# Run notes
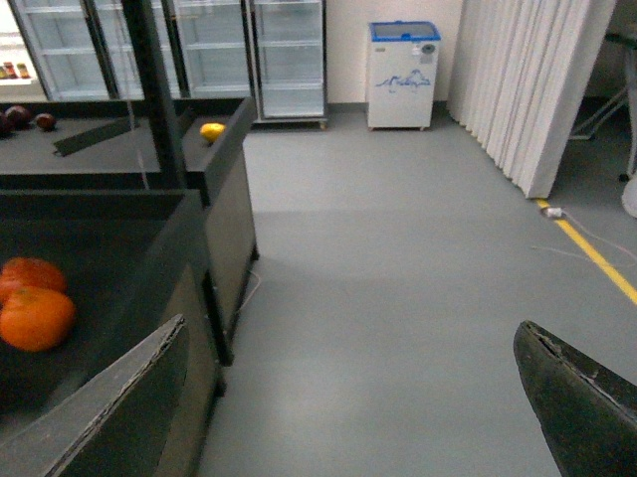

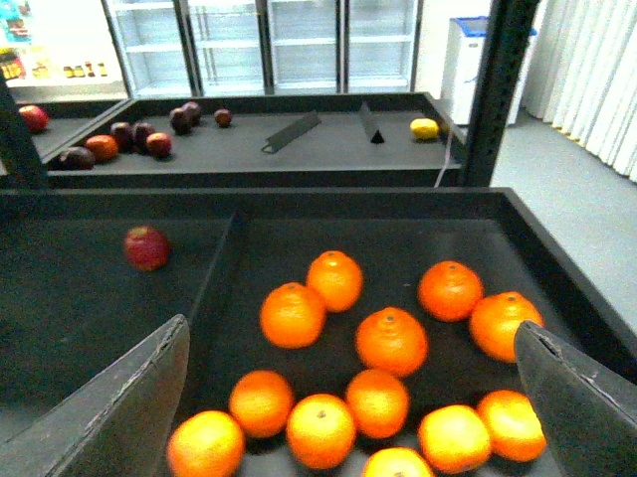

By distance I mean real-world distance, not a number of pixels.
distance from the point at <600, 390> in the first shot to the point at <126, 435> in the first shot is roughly 8.9 centimeters
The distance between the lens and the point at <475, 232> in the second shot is 85.5 centimeters.
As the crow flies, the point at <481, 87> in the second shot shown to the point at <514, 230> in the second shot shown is 30.4 centimeters.
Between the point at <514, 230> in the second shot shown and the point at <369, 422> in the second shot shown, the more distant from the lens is the point at <514, 230> in the second shot shown.
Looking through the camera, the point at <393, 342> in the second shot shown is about 51.6 centimeters away.
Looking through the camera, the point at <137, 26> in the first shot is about 72.3 centimeters away.
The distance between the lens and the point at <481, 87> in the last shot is 80.7 centimeters.
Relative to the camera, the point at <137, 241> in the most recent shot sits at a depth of 75.9 centimeters.
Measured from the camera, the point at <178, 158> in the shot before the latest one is 86.0 centimeters away.
